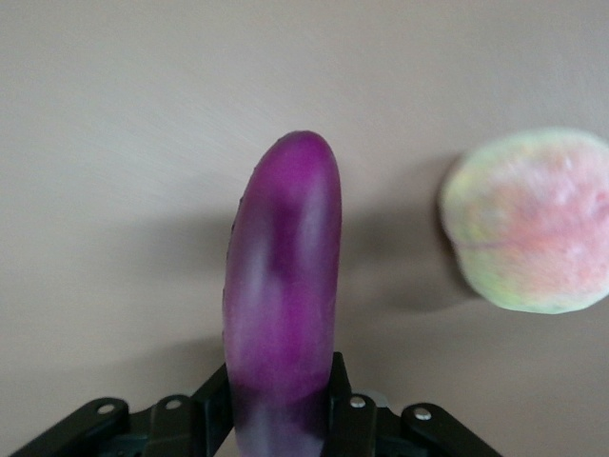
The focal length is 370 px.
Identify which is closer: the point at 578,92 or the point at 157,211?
the point at 157,211

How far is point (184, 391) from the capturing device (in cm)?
18.6

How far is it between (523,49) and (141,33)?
191mm

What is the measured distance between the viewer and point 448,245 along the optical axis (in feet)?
0.631

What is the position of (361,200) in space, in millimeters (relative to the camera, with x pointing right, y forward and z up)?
(27, 185, 16)

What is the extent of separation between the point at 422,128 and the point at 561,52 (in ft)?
0.289

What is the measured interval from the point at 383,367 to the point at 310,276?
0.102 m

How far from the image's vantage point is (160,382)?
184mm

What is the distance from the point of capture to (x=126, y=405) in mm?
110

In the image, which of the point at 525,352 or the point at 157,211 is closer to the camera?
the point at 157,211

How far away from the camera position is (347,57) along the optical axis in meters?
0.180

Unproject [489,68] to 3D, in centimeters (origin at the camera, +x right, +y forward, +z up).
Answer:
(9.5, 19.0, 8.5)

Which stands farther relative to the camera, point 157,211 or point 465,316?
point 465,316

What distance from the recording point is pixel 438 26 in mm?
184

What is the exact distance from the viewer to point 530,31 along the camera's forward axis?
19.1 centimetres

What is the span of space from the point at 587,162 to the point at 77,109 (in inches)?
8.63

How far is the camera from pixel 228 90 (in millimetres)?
175

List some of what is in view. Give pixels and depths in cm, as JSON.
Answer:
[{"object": "purple eggplant", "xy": [283, 285], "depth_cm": 11.7}]
